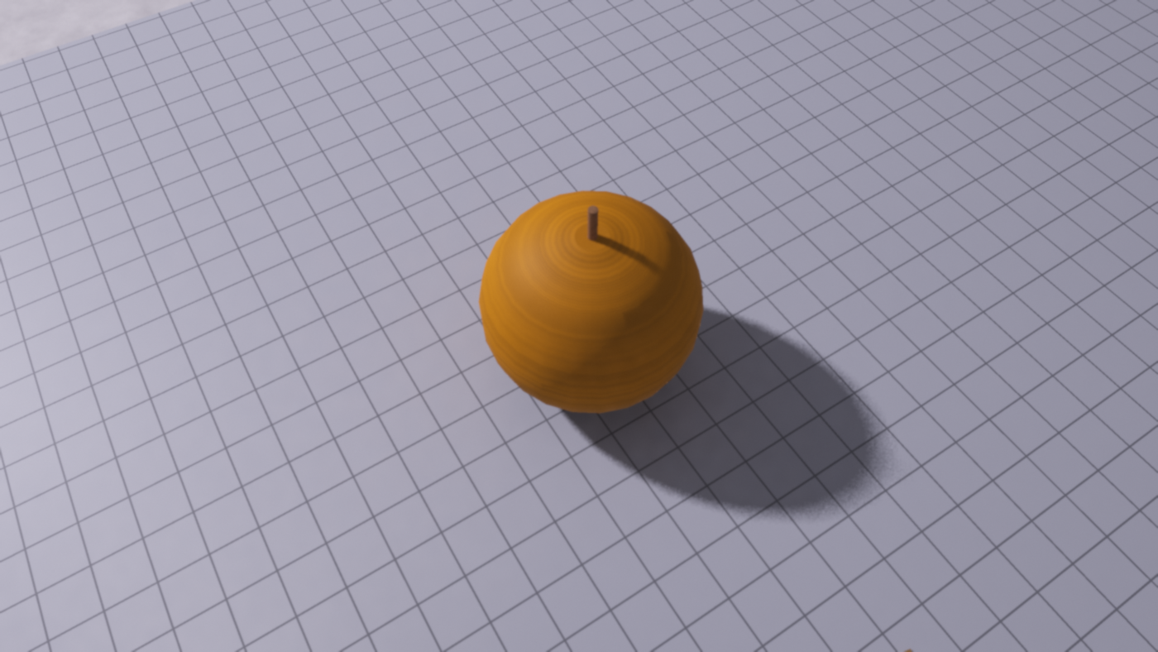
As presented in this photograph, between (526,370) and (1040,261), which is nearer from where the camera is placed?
(526,370)

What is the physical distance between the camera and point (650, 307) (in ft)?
0.643

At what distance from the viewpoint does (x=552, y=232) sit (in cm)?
20.1

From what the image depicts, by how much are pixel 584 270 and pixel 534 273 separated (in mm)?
13

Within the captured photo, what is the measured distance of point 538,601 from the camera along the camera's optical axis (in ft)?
0.677

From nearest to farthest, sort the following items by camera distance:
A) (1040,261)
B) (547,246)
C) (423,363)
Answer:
(547,246) → (423,363) → (1040,261)

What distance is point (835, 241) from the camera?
0.889 feet

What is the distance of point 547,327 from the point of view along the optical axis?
0.195m

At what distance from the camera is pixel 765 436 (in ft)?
0.760

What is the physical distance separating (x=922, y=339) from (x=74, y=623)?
0.251 meters

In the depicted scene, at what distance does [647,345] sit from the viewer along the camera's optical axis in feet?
0.649

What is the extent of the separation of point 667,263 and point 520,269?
0.037 metres

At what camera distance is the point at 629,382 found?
0.663 feet

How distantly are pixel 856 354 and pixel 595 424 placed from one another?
8.4 cm

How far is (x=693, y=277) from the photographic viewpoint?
209 millimetres

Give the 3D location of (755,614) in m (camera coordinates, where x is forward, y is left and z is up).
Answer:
(0.205, -0.045, -0.074)

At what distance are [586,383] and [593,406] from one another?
11 millimetres

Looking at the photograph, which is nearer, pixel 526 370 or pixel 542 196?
pixel 526 370

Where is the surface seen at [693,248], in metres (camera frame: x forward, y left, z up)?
(0.269, -0.039, 0.026)

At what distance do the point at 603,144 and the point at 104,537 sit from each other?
20.2 cm

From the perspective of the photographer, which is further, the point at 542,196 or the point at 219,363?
the point at 542,196

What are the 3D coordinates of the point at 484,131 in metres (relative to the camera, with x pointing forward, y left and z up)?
(0.299, 0.036, 0.073)

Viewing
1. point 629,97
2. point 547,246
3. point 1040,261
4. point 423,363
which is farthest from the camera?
point 629,97
